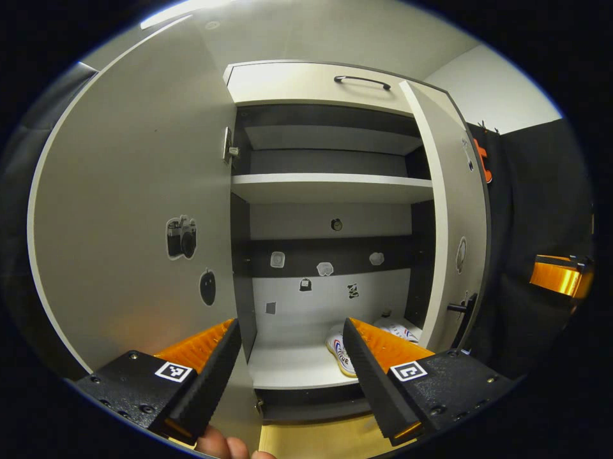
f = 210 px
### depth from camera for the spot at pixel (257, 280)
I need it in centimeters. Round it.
55 cm

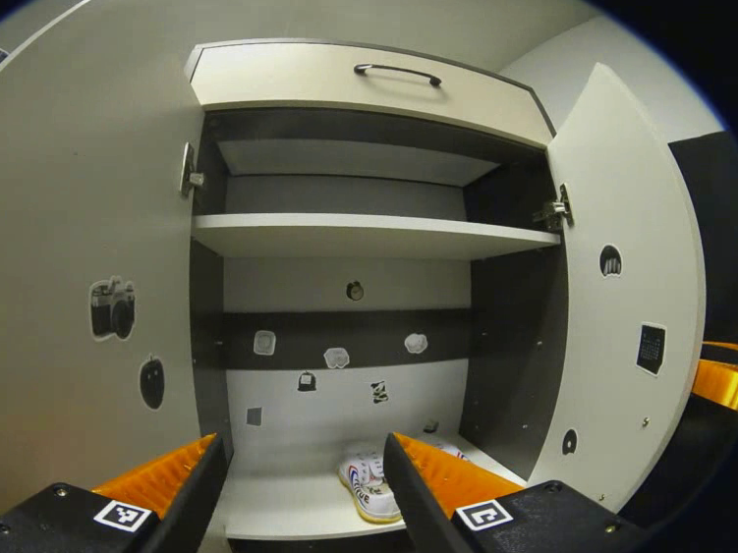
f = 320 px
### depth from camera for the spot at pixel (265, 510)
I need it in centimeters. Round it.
33 cm

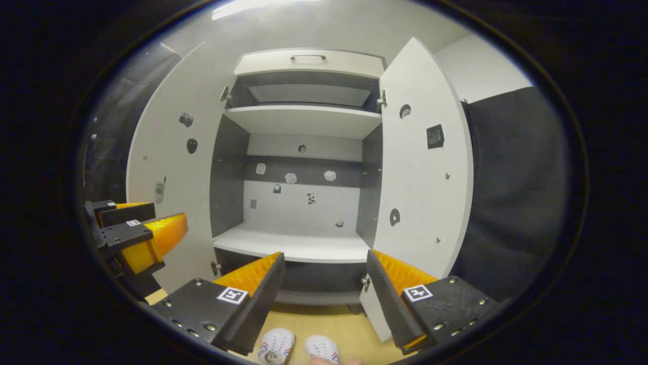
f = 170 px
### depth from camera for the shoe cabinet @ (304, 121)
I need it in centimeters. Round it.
49 cm

